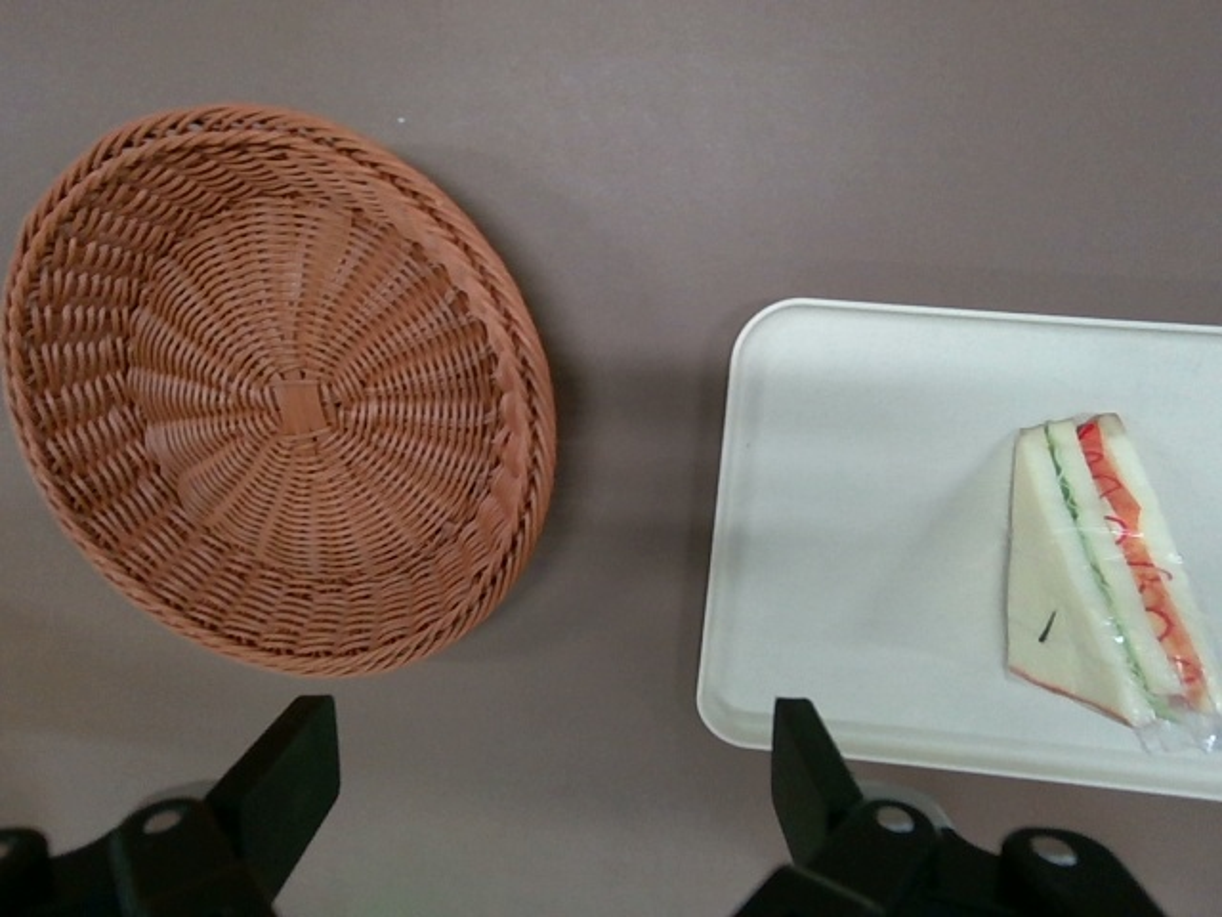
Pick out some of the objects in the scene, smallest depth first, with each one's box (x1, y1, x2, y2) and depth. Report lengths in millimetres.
1. wrapped sandwich: [1006, 415, 1222, 749]; 331 mm
2. brown wicker basket: [4, 107, 556, 676]; 406 mm
3. white tray: [697, 300, 1222, 800]; 414 mm

